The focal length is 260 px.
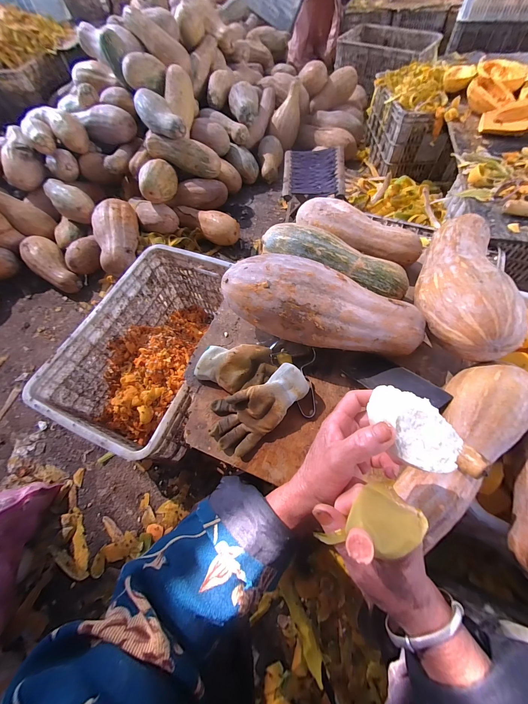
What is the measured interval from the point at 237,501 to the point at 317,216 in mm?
598

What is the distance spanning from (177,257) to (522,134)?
116.9cm

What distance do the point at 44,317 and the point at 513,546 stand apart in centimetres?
139.5

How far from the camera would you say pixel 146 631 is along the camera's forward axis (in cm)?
20.9

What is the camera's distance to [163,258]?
2.614ft

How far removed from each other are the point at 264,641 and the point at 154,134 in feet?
5.47

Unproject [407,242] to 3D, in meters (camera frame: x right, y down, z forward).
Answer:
(0.315, -0.241, 0.576)

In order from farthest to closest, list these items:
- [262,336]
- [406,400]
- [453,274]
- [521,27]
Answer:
[521,27], [262,336], [453,274], [406,400]

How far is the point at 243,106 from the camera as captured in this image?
3.901ft

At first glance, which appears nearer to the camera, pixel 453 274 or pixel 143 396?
pixel 453 274

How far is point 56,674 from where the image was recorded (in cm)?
17.7

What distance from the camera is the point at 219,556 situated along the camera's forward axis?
0.23 meters

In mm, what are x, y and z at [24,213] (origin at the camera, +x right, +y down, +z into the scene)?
(-955, -554, 1046)

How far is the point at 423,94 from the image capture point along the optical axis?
3.390 ft

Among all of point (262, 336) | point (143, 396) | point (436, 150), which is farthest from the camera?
point (436, 150)

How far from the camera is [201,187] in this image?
1.15 meters

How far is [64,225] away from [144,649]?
1377 millimetres

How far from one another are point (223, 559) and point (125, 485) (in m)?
0.64

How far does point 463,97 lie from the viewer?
95.0cm

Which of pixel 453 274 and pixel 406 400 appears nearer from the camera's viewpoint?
pixel 406 400

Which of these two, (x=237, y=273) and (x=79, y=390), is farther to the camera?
(x=79, y=390)

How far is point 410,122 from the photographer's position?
1.04 metres

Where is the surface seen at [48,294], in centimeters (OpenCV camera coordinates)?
(-85.5, -22.7, 104.0)
